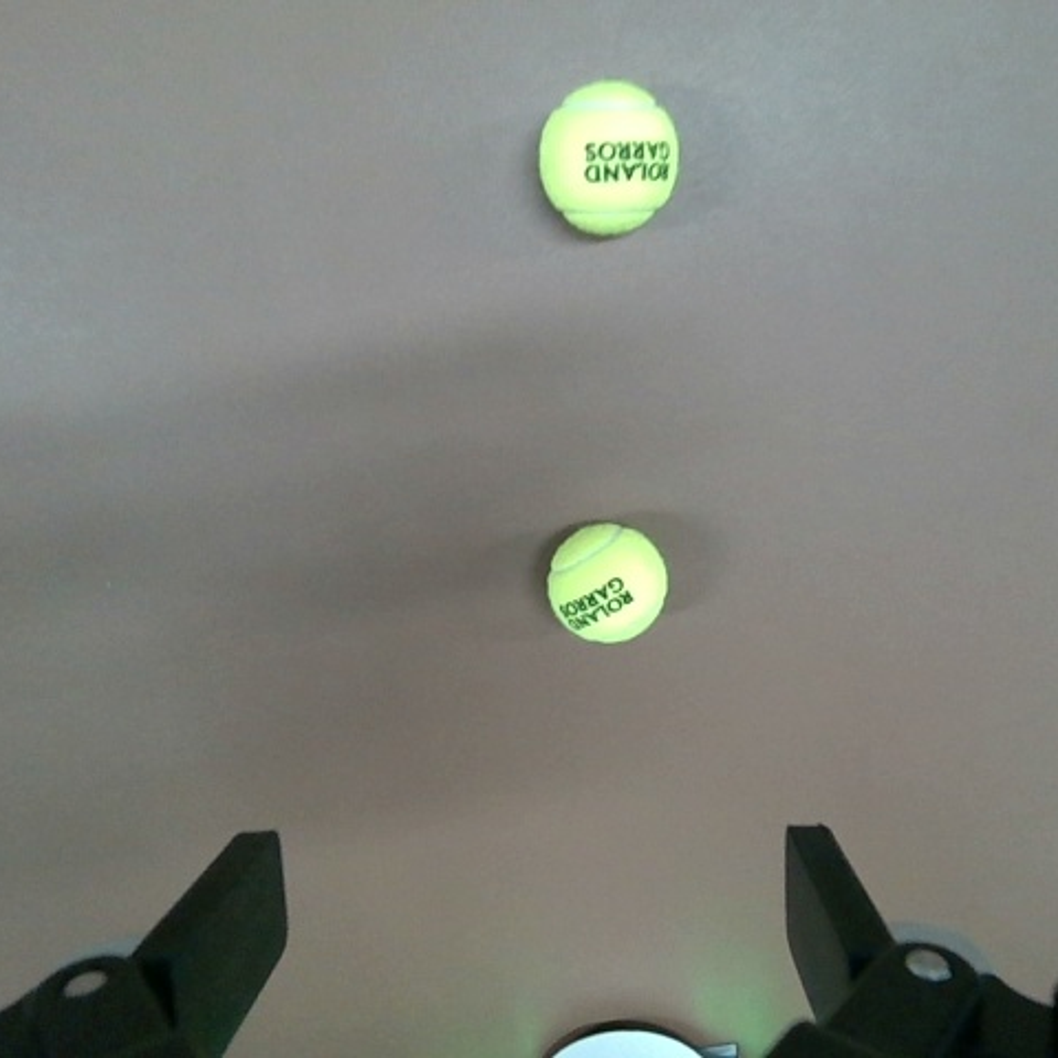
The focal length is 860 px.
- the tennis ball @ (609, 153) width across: 0.06m
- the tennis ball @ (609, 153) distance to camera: 0.39m
